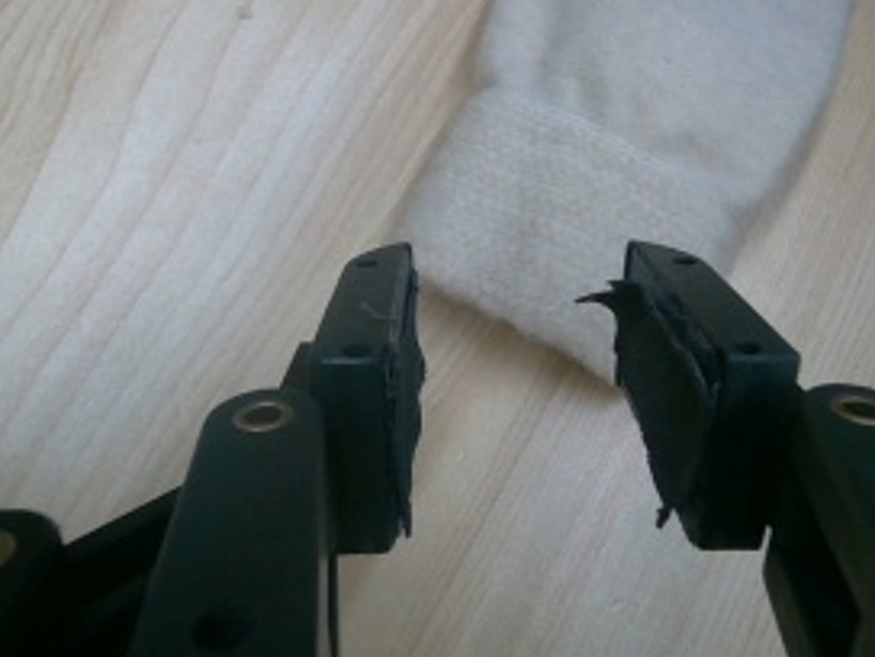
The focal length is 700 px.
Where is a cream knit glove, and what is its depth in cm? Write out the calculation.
Location: (661, 49)
Edges: (485, 35), (784, 178)
Size in pixels = √((784 - 485)² + (178 - 35)²) = 331 px
Actual size ≈ 8.5 cm
Depth = focal length × actual size / size in pixels = 700 × 8.5 / 331 = 18.0 cm
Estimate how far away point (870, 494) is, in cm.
6.1
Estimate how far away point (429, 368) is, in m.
0.172
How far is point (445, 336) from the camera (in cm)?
17.5
